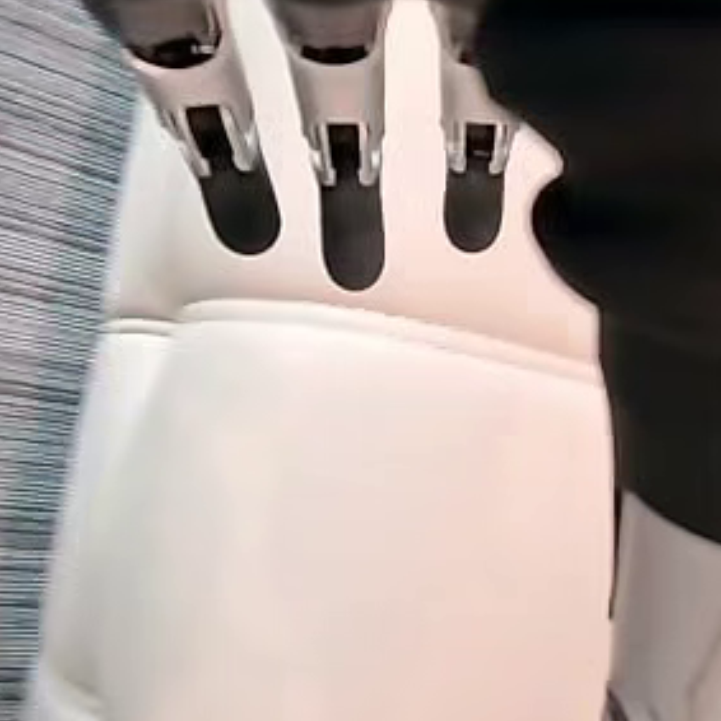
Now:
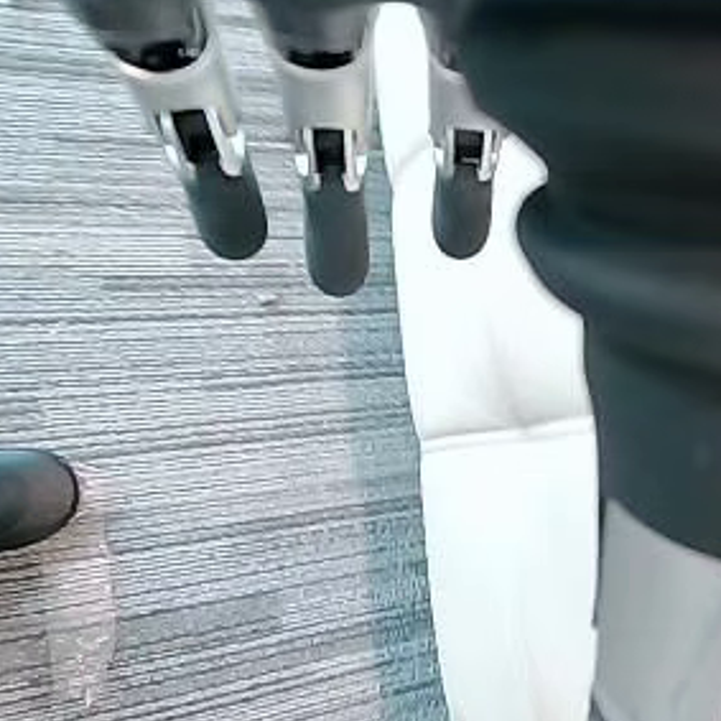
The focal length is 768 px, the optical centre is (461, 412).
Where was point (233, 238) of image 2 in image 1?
moved
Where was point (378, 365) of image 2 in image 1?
[107, 240]
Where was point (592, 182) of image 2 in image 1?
on the gripper
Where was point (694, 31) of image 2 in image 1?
on the gripper
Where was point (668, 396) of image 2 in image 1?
on the gripper
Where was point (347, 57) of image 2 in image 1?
on the gripper
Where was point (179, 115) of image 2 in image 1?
on the gripper
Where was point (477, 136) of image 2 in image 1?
on the gripper
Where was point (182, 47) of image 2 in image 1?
on the gripper
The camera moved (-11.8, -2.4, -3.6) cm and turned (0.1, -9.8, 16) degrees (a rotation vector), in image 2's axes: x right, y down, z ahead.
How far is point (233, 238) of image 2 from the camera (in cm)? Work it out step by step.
Match in image 1: it moved, so can't triangulate
Estimated depth ≈ 16.9 cm
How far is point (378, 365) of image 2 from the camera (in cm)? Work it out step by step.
Match in image 1: (107, 240)
Lens distortion: small
With the camera's turn undone = (107, 240) rotated by (-0.1, 9.8, -16) degrees = (224, 332)
Parallax in x = 224 - 378 = -154 px
Pixels from centre = 224 - 461 = -237 px
Depth = (focal length * move right - pixels from centre * move ahead) / parallax = (768 * (-11.8) - (-237) * (-3.6)) / (-154) = (-9062.4 - 853.2) / (-154) = -9915.6 / (-154) = 64.4 cm
